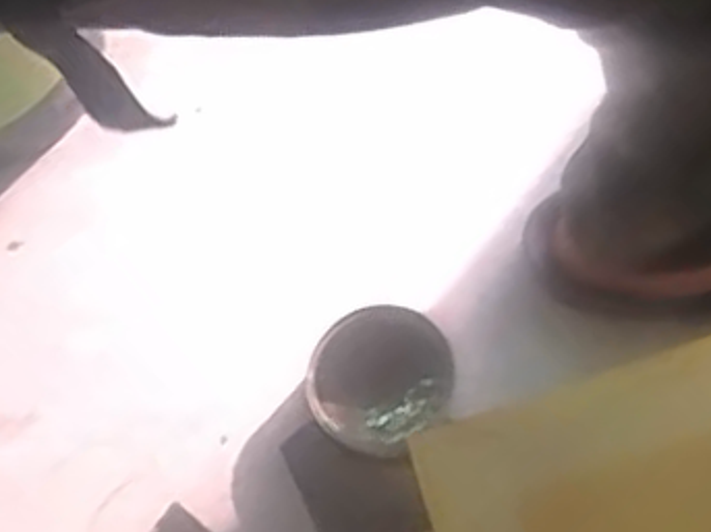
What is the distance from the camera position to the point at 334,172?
77.1cm

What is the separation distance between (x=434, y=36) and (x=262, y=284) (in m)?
0.19

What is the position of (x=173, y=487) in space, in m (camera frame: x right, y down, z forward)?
(-0.106, 0.130, 0.749)

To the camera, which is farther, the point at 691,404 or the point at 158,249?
the point at 158,249

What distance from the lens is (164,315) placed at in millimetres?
780

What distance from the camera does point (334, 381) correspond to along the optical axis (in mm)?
719

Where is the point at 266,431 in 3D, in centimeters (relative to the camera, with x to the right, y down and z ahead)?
(-5.3, 9.9, 75.7)

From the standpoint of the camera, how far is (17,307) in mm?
793

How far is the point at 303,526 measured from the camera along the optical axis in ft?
2.44

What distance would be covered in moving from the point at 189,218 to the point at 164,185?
0.03 m

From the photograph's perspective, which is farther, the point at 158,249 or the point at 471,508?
the point at 158,249

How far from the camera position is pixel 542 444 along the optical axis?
38.6 cm

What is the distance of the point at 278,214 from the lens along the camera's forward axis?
0.78 meters

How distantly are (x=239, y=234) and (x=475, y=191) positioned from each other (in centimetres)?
15.4

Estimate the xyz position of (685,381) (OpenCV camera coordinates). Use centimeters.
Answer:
(10.5, 3.7, 38.6)

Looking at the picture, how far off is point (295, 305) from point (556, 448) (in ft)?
1.31

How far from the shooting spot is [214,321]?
0.78 m

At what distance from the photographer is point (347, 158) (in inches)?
30.36

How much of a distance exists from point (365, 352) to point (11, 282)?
240 millimetres

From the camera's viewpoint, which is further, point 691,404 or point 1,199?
point 1,199

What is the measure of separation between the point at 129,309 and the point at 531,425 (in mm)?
443
